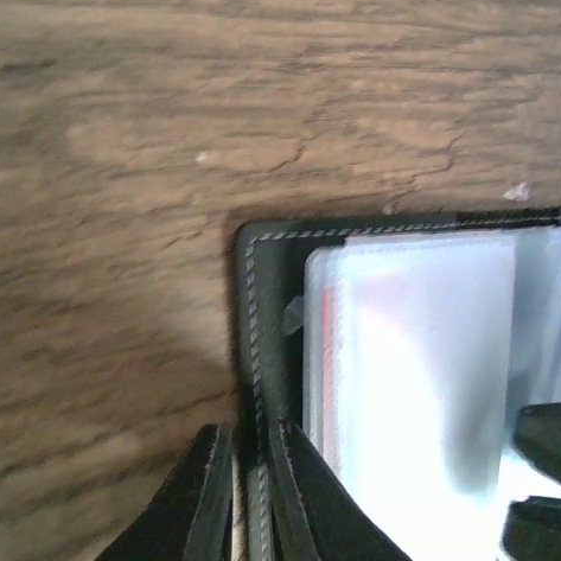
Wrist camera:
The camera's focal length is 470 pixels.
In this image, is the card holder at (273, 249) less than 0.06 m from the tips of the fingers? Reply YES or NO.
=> YES
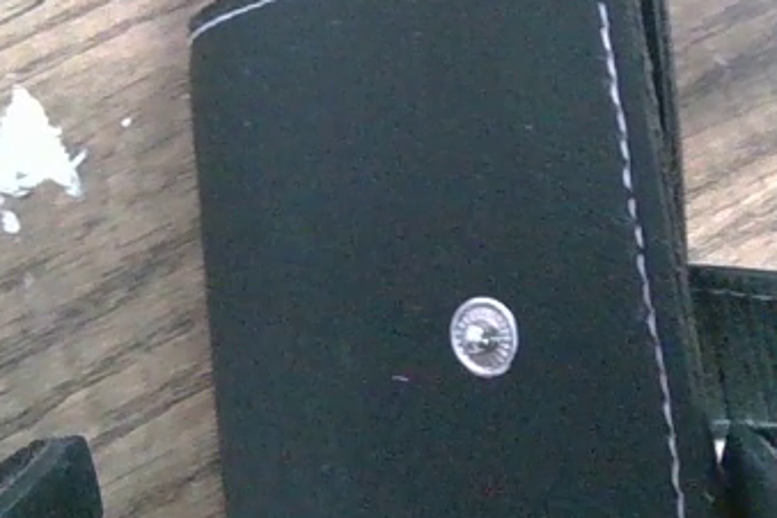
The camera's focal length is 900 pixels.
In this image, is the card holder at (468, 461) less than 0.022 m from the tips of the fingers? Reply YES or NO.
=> YES
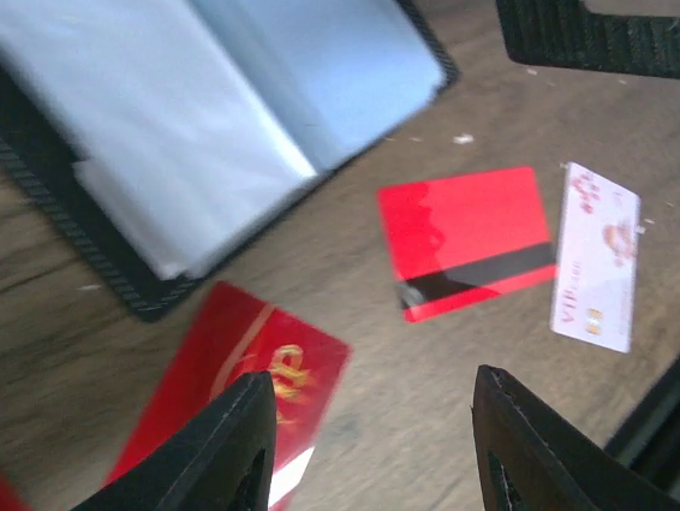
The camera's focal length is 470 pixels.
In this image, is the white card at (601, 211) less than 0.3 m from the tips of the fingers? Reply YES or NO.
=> YES
